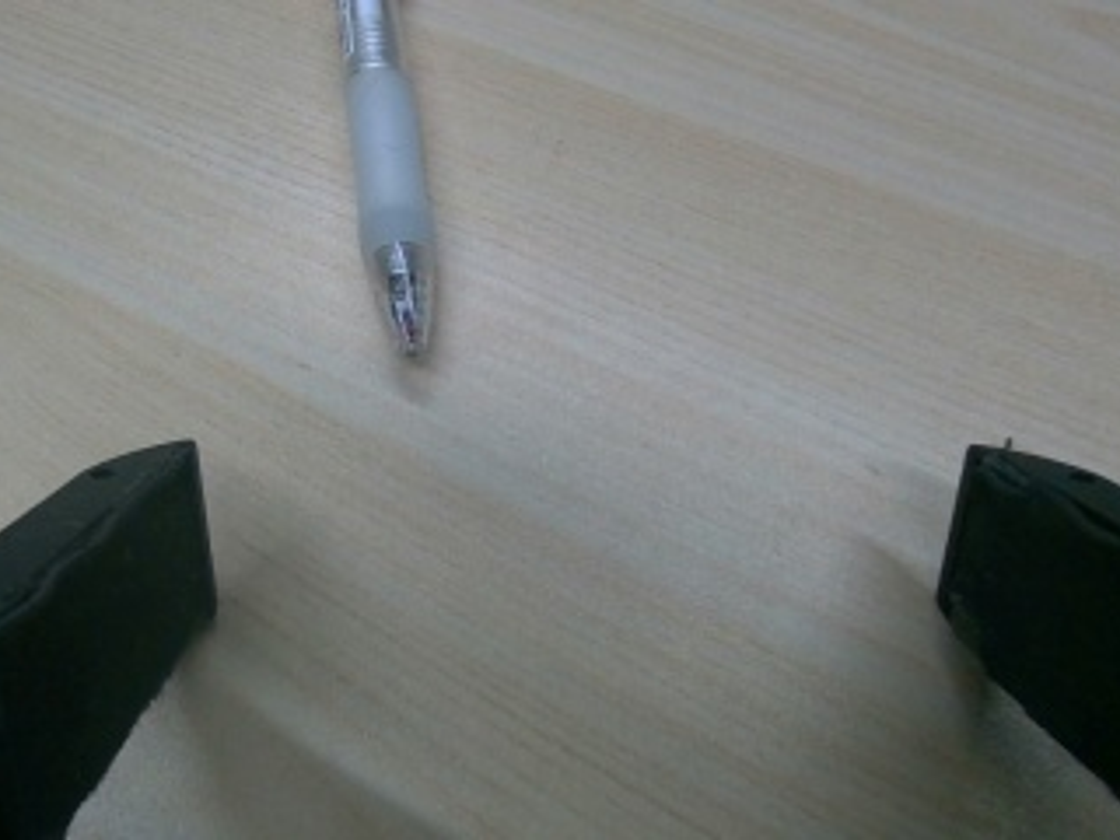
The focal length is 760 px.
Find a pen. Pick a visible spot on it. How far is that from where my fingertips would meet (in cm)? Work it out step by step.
Where the fingertips would meet: pixel (566, 463), depth ≈ 11.2 cm
Pen: pixel (386, 166), depth ≈ 12.2 cm
Forward = object depth − fingertip depth = 12.2 − 11.2 = 1.0 cm
Right of the fingertips ≈ -2.8 cm
Down from the fingertips ≈ -4.7 cm
Distance = √(forward² + right² + down²) = √(1.0² + (-2.8)² + (-4.7)²) = 5.6 cm
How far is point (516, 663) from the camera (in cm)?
9.7
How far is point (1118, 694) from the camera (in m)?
0.066
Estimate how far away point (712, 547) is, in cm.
10.4
